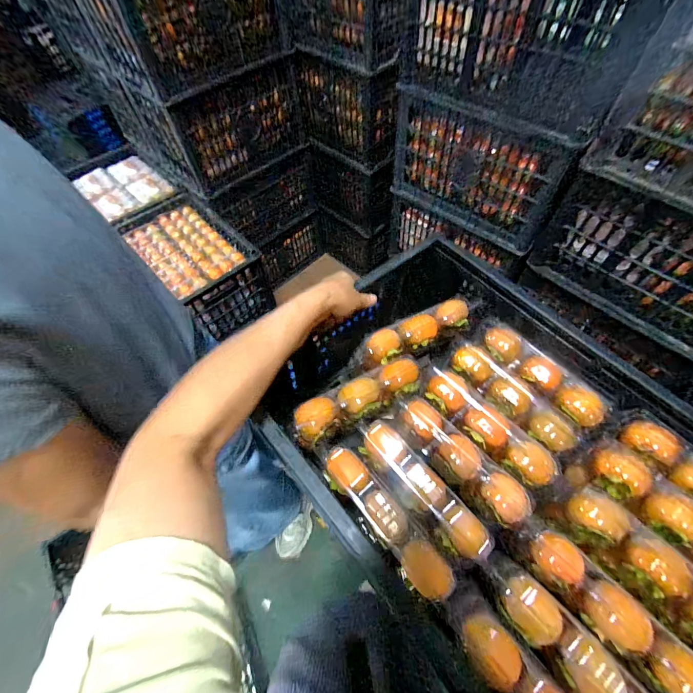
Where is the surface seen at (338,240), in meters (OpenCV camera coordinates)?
(-0.037, -0.491, 1.548)

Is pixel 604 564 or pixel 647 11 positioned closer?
pixel 604 564

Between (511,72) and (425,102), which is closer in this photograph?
(511,72)

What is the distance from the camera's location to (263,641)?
3.566 ft

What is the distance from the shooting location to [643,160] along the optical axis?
2.047 ft

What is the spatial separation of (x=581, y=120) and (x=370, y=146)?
69.2cm

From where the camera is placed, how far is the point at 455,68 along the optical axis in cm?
73.9

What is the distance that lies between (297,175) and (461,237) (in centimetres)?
73.5

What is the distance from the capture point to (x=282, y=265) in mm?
1622

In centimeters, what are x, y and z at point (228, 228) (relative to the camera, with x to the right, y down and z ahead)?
(-40.9, -40.9, 115.5)

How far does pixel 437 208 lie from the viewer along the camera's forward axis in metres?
1.036

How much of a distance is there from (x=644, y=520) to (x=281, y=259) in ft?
4.986

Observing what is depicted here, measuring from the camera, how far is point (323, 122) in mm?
1187

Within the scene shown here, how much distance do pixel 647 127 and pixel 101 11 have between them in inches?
50.29

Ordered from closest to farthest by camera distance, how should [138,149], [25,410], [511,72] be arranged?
1. [25,410]
2. [511,72]
3. [138,149]

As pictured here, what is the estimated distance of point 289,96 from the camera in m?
1.175

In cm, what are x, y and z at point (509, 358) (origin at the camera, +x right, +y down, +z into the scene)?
(23.4, 1.7, 47.7)

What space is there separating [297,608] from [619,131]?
5.202 feet

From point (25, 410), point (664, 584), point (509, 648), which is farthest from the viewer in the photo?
point (664, 584)

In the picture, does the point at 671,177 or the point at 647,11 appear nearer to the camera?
the point at 647,11

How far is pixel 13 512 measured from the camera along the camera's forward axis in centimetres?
27.2

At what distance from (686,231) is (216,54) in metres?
1.250

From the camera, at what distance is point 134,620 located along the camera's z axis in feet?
0.499
